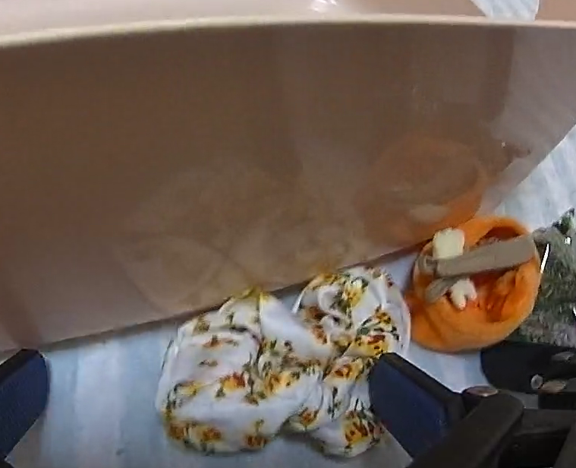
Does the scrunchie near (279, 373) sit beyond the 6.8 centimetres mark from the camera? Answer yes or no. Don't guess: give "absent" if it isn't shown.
Yes.

